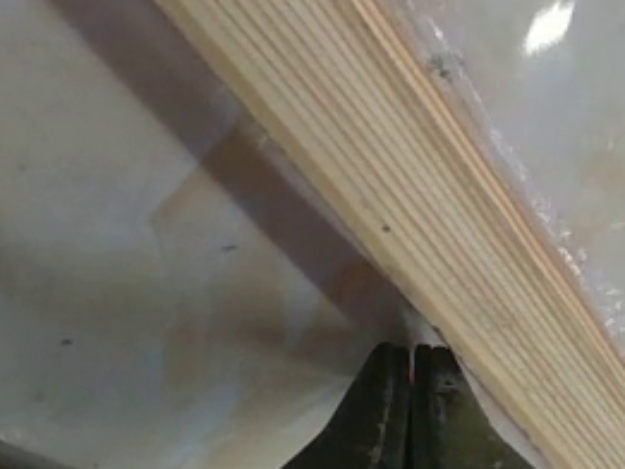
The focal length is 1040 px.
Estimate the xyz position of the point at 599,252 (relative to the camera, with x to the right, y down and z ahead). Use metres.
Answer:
(0.045, 0.003, 0.157)

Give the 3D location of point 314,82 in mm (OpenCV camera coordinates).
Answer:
(0, -16, 112)

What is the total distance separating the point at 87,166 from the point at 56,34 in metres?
0.016

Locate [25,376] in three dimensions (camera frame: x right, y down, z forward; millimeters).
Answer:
(-35, 18, 132)

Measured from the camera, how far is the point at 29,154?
0.120 metres

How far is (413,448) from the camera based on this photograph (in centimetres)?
10.8

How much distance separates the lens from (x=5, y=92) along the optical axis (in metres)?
0.116

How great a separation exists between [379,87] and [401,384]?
0.119 feet

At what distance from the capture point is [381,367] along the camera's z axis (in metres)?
0.130

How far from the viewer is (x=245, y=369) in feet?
0.471

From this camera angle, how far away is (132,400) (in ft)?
0.458

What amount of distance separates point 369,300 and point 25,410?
0.156 ft

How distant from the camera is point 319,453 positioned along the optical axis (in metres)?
0.101

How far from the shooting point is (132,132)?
0.123 meters

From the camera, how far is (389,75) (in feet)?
0.378
